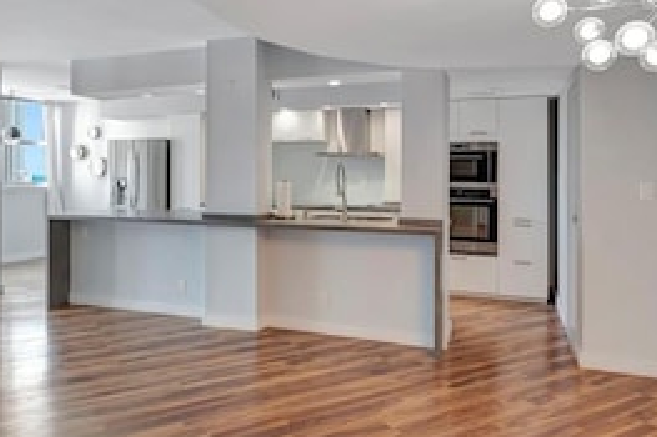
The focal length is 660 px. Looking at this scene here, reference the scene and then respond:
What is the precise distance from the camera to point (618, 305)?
5.07 meters

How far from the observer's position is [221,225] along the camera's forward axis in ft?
19.2

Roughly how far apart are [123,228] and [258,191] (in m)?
1.88

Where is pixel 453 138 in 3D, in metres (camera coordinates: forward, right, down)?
(7.59, 1.37, -0.93)

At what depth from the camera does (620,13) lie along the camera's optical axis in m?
3.57

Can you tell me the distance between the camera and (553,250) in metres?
7.39

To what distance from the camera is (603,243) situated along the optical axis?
5061 mm

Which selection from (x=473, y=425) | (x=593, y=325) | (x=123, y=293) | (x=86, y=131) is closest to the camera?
(x=473, y=425)

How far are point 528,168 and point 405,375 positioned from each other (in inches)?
133

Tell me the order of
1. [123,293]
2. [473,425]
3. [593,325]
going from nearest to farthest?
[473,425] < [593,325] < [123,293]

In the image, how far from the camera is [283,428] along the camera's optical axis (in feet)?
12.2

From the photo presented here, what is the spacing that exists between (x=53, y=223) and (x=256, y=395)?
3745 millimetres

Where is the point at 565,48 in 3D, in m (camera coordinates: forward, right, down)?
(4.62, 1.60, -1.18)

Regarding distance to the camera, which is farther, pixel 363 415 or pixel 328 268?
pixel 328 268

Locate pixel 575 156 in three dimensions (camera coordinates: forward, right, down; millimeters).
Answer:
(5519, 1965, -525)

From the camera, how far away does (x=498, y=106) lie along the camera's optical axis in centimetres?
734

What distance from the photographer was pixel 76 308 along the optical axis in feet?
22.4

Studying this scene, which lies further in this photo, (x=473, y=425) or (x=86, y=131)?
(x=86, y=131)

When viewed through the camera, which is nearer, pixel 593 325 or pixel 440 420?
pixel 440 420

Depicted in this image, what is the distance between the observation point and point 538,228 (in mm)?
7328

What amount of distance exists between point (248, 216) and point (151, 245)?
1.51 meters

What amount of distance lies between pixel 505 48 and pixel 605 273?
181cm

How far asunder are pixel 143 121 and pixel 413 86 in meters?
4.43
